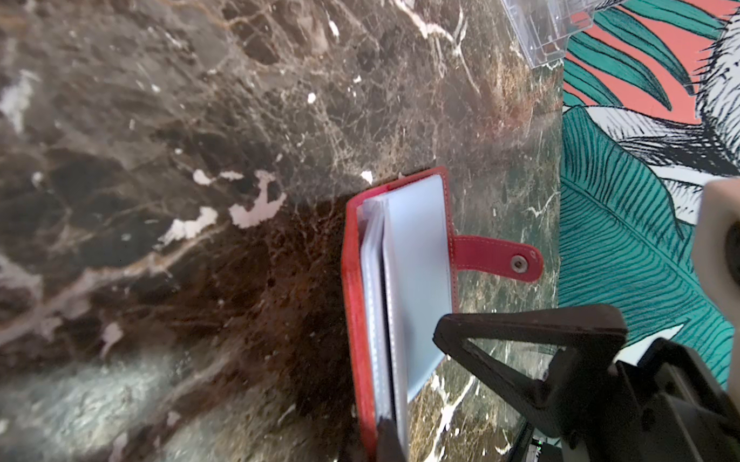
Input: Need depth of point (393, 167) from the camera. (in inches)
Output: 6.8 in
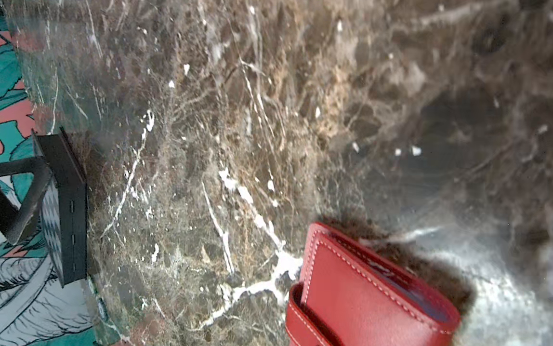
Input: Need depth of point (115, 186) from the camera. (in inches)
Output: 16.6 in
